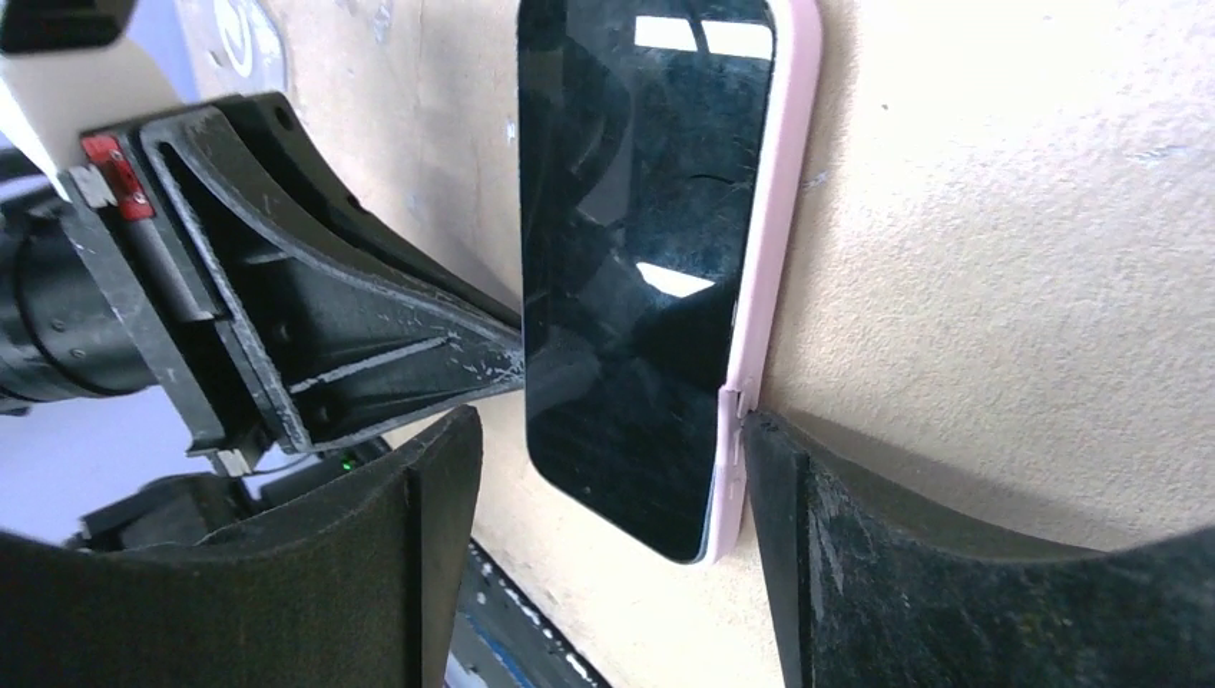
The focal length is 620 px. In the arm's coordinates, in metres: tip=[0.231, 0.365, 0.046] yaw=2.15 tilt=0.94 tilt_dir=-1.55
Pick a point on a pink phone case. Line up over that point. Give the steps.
Pink phone case: at (761, 235)
Where the gripper would land: (661, 395)
Offset right in the picture ~ 0.022 m
Offset up in the picture ~ 0.045 m
Picture right, in the arm's axes = (cos(yaw), sin(yaw)) = (cos(2.15), sin(2.15)) = (-0.547, 0.837)
Picture up, in the arm's axes = (-sin(yaw), cos(yaw)) = (-0.837, -0.547)
Move = offset right * picture right + offset up * picture up = 0.022 * (-0.547, 0.837) + 0.045 * (-0.837, -0.547) = (-0.050, -0.006) m
Target = tip + move = (0.231, 0.365) + (-0.050, -0.006) = (0.181, 0.359) m
Distance to move = sqrt((-0.050)**2 + (-0.006)**2) = 0.050 m
Lined up before the move (within 0.02 m)? 0.050 >= 0.02, so no
